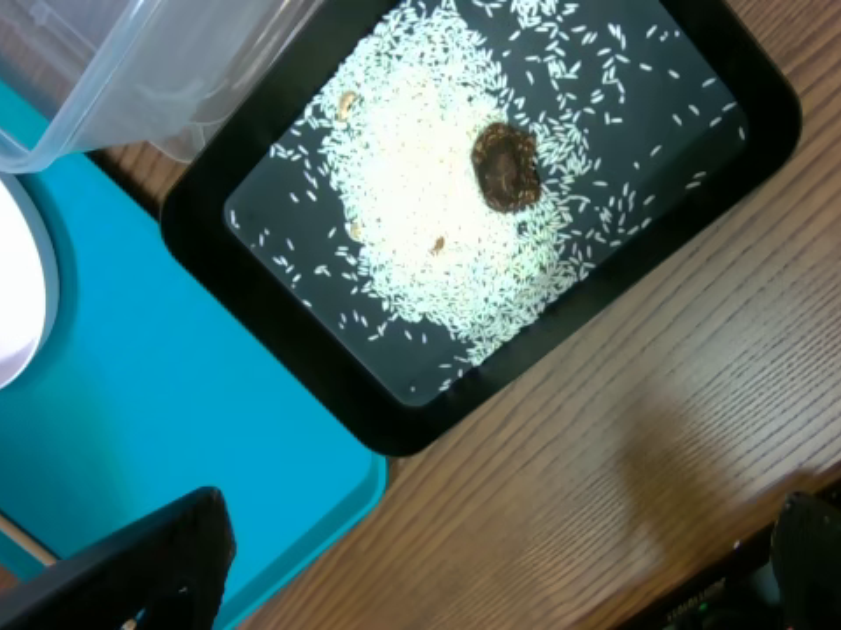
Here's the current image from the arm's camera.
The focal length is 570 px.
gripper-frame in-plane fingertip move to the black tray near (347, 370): 9.2 centimeters to the left, 10.1 centimeters down
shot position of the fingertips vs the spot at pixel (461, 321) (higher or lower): lower
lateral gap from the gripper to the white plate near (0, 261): 30.7 centimeters to the left
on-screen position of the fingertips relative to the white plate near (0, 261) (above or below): below
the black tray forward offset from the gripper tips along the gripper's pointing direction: 22.3 centimeters
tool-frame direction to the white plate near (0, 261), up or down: down
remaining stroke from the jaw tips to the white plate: 25.2 centimeters
